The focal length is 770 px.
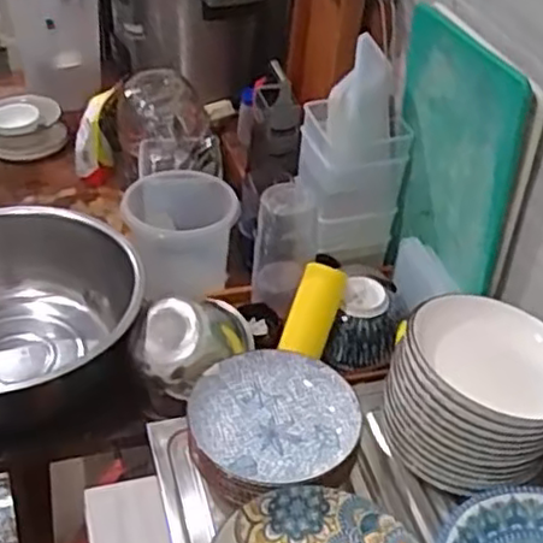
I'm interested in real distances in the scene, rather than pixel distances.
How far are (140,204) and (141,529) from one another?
491 millimetres

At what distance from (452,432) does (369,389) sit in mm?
199

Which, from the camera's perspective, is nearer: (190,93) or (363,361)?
(363,361)

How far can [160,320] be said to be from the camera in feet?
3.26

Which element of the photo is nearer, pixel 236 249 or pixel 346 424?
pixel 346 424

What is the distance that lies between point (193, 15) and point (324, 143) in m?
0.48

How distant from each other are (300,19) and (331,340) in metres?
0.63

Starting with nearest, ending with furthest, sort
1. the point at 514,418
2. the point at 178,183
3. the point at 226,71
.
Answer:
the point at 514,418
the point at 178,183
the point at 226,71

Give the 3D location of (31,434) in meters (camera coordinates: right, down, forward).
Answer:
(-0.312, 0.212, 0.982)

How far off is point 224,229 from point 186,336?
0.750 feet

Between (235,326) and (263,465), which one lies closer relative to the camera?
(263,465)

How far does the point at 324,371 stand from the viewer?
0.94m

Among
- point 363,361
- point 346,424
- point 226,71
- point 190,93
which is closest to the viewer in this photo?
point 346,424

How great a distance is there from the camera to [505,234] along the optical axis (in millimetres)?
999

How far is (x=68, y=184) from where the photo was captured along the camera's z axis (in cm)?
143.1

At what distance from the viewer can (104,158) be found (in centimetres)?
146.8

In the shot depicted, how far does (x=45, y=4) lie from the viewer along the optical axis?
1510 millimetres

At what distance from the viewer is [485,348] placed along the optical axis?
89.4cm

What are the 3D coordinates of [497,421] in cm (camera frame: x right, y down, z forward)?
(23.5, 15.7, 81.3)

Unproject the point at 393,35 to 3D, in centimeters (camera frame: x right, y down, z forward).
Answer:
(18.3, -35.8, 120.4)

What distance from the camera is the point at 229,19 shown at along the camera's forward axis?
1.48m

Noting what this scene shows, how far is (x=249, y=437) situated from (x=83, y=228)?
0.45 meters

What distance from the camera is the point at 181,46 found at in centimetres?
156.8
